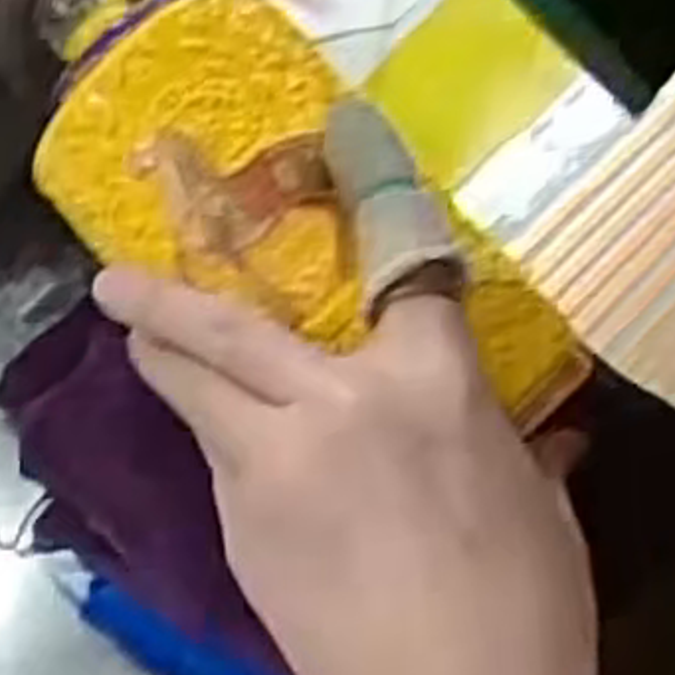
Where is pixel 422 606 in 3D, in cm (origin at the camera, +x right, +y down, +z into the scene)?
(1.9, 6.0, 33.4)

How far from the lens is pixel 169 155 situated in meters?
0.408

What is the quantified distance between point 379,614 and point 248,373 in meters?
0.077

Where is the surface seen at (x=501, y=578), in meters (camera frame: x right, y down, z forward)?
(0.037, 0.055, 0.343)

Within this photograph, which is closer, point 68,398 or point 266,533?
point 266,533

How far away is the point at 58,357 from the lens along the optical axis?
0.502 metres

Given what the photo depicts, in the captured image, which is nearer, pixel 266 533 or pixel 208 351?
pixel 266 533

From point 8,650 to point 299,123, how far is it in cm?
55.3

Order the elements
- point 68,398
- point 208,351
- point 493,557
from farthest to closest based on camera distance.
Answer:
point 68,398 → point 208,351 → point 493,557

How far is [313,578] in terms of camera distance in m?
0.342

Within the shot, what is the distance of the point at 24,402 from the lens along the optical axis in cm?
49.0

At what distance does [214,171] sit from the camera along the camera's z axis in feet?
1.327

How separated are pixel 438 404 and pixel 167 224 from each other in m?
0.102

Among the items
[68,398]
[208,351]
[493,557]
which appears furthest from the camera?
[68,398]

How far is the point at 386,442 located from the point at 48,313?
0.204 meters

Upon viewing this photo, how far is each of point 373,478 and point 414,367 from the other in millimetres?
33

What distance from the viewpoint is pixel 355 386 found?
0.356 meters

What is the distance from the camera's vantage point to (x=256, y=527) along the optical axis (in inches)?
13.94

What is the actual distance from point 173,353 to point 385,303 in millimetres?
63

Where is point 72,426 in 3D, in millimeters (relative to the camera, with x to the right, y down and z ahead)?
(-86, 29, 479)

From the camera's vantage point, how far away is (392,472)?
34.1 cm

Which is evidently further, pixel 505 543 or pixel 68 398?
pixel 68 398

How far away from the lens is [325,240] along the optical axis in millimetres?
400
